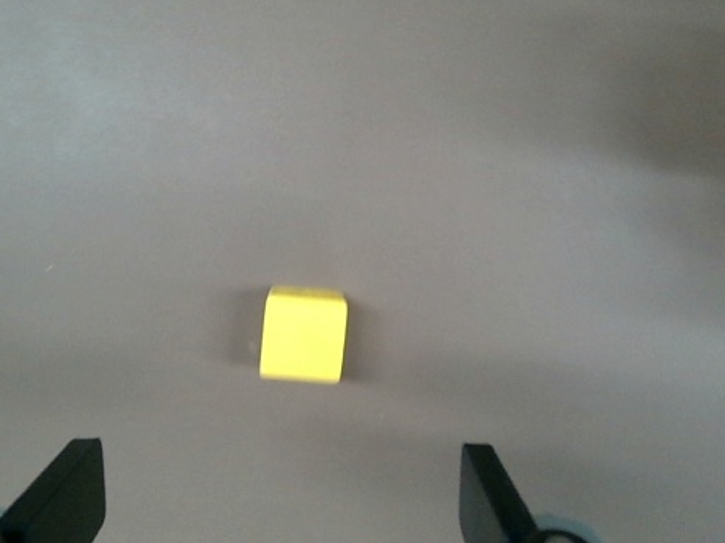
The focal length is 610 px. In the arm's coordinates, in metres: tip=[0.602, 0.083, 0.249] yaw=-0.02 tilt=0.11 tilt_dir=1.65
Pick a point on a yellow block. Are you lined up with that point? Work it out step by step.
Yellow block: pixel (304, 320)
Spot straight below the gripper: (311, 333)
Error right in the picture ~ -0.004 m
Error up in the picture ~ 0.008 m
Picture right, in the arm's axes = (cos(yaw), sin(yaw)) = (cos(-0.02), sin(-0.02)) = (1.000, -0.020)
Picture up, in the arm's axes = (-sin(yaw), cos(yaw)) = (0.020, 1.000)
Move = error right * picture right + error up * picture up = -0.004 * (1.000, -0.020) + 0.008 * (0.020, 1.000) = (-0.004, 0.008) m
New position = tip + move = (0.602, 0.083) + (-0.004, 0.008) = (0.598, 0.091) m
Length of the move = sqrt((-0.004)**2 + 0.008**2) = 0.009 m
Lined up (within 0.02 m)? 0.009 < 0.02, so yes
